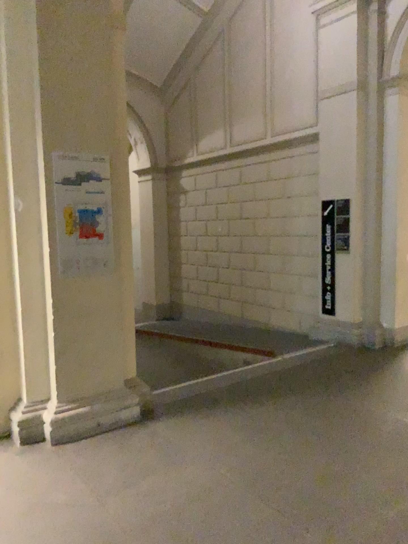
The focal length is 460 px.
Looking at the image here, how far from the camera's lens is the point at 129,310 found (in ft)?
11.9

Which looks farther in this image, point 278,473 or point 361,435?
point 361,435

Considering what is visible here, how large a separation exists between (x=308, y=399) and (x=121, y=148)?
2.60 meters

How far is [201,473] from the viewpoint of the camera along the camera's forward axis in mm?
2844

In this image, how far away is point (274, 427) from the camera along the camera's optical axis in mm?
3459

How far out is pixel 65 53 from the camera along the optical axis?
3225 mm

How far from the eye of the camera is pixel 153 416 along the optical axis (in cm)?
369

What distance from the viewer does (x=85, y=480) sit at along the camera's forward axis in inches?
110

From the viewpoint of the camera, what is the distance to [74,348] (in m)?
3.41

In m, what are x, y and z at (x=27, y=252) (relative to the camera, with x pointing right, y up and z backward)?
(-1.28, 0.13, -3.31)

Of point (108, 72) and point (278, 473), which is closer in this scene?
point (278, 473)

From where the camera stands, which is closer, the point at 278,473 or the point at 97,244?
the point at 278,473

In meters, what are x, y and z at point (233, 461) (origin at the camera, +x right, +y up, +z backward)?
(0.19, -1.24, -2.98)

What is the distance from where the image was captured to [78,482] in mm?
2781

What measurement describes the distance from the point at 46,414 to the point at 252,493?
159 centimetres

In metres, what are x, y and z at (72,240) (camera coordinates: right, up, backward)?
(-0.97, 0.22, -3.34)

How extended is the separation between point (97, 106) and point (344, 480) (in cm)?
303

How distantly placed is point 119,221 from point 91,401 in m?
1.39

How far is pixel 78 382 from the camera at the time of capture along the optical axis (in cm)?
345

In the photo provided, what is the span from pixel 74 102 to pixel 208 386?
2649 millimetres

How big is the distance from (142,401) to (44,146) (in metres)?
2.06
